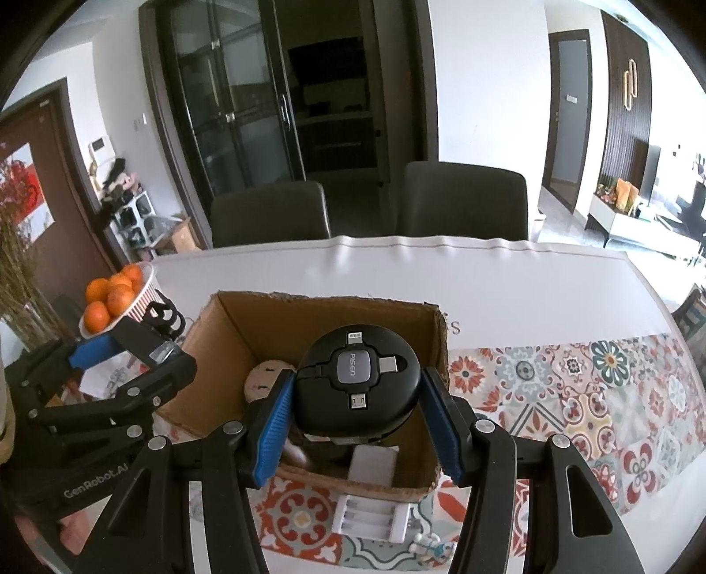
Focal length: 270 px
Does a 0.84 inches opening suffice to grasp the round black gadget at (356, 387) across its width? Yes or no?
No
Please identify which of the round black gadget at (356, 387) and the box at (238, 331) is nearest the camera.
round black gadget
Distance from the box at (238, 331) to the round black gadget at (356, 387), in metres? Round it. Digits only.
0.25
